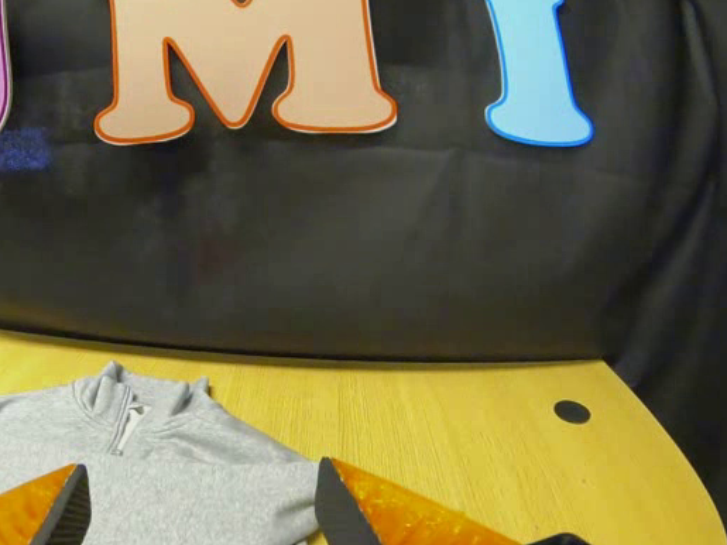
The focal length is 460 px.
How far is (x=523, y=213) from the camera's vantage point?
1.900 feet

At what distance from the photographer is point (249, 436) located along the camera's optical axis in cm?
41.0

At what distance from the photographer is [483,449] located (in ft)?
1.506

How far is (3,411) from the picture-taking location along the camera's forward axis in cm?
37.4

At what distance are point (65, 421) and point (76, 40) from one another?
52.2cm

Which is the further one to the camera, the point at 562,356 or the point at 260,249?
the point at 562,356

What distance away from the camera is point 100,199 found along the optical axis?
1.605ft

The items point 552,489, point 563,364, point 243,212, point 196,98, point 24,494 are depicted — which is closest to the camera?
point 24,494

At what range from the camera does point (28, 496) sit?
0.298ft

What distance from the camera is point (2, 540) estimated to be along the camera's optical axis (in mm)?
66

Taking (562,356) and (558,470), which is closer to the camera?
(558,470)

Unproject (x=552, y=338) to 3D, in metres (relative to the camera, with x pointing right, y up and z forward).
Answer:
(0.297, -0.104, 0.644)

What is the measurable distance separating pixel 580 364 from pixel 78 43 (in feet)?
2.848

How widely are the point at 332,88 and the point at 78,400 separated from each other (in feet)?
1.679

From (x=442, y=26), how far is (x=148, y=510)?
67.0cm

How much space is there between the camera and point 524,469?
42.6 cm

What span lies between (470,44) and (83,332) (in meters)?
0.714

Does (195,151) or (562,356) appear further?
(562,356)

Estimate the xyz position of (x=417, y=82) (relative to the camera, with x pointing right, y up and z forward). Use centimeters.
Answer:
(8.3, 25.8, 51.5)

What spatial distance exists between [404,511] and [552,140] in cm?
58.0

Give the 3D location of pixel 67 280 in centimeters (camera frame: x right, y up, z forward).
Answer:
(-39.9, -1.0, 52.0)

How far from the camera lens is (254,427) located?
0.463m

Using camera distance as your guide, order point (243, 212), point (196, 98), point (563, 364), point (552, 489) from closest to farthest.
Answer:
point (552, 489) < point (196, 98) < point (243, 212) < point (563, 364)
